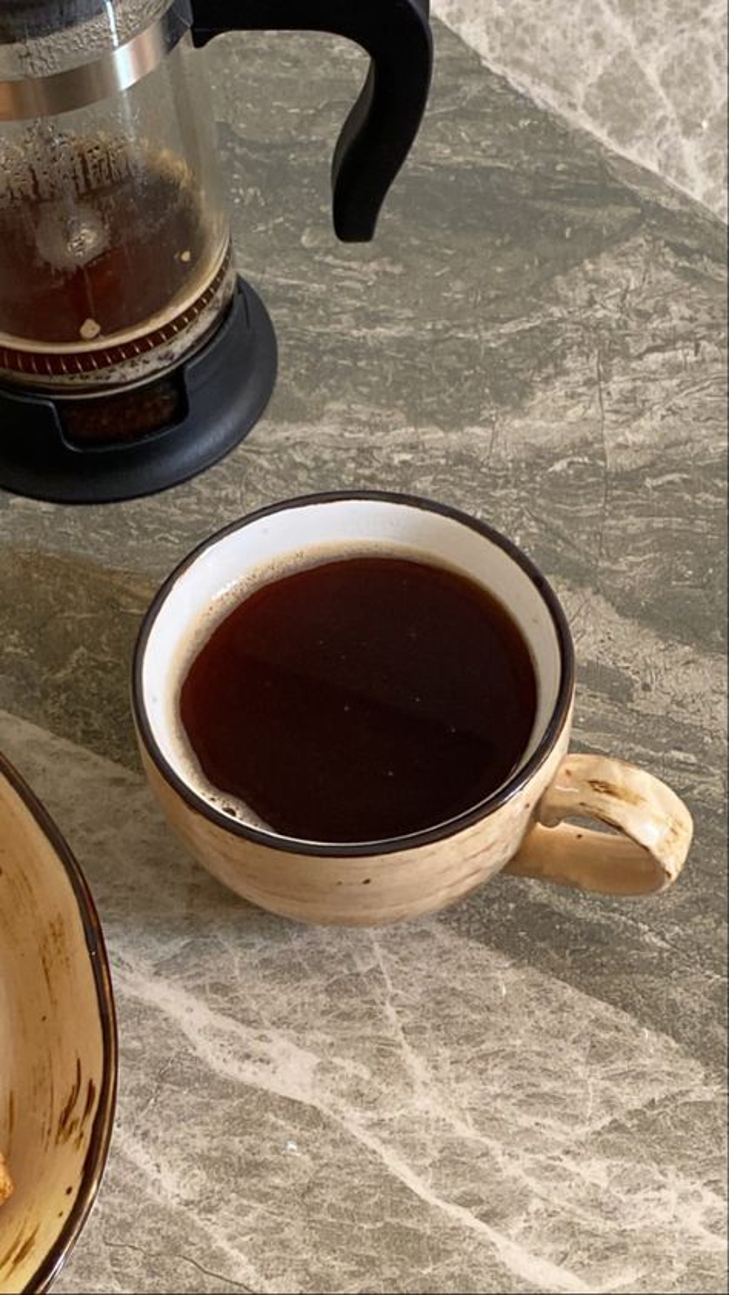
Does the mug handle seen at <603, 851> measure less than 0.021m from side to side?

no

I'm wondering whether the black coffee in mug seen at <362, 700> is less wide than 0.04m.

no

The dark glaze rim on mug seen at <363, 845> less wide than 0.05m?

no

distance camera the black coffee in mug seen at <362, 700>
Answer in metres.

0.578

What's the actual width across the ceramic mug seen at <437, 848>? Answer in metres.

0.095

